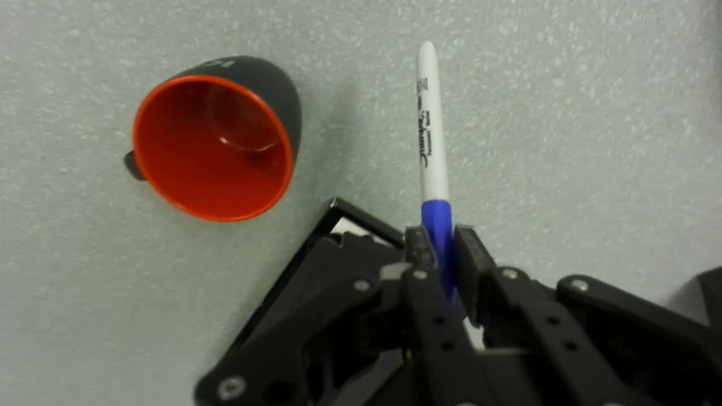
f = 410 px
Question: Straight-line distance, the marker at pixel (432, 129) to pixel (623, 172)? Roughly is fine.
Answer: 22 centimetres

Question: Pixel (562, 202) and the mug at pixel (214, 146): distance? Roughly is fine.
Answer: 28 centimetres

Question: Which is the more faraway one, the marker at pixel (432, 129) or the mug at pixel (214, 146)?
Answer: The mug

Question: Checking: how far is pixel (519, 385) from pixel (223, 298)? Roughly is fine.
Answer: 37 centimetres

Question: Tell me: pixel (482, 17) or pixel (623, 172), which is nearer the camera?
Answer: Pixel (482, 17)

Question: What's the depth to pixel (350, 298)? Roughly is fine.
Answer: 11 centimetres

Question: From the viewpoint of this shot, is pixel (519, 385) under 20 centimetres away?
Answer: Yes

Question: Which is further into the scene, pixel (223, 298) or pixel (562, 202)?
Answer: Pixel (223, 298)

